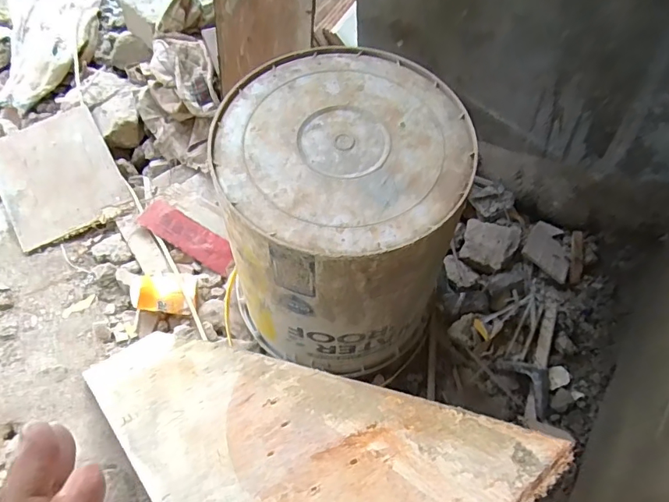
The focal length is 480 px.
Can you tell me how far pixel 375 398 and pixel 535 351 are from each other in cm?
61.9

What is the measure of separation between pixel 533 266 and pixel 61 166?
0.900 metres

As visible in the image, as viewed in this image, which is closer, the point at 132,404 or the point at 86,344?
the point at 132,404

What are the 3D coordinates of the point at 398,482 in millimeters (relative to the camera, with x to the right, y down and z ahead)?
(24, 87, 182)

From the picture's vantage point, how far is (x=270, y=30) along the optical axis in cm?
68.8

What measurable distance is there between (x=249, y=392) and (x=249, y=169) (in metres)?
0.227

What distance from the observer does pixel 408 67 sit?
54.3 cm

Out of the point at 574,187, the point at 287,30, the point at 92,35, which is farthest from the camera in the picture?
the point at 92,35

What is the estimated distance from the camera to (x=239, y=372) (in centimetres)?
37.7

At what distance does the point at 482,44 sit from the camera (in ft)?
2.431

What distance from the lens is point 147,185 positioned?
95.3cm

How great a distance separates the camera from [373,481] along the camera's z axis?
0.188 metres

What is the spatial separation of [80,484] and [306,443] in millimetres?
104

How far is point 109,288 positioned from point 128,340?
0.379 ft

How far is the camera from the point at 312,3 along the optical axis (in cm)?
62.8

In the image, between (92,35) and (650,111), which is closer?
(650,111)

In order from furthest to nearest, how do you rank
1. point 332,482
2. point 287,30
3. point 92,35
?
point 92,35, point 287,30, point 332,482

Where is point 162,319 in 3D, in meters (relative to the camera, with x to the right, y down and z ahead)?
(-0.283, 0.112, 0.795)

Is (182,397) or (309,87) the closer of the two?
(182,397)

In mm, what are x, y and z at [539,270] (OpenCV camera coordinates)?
(355, 35, 839)

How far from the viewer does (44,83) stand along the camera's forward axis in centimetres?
108.9

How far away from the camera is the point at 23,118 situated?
1.114 meters

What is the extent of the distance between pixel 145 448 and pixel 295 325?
0.288 m
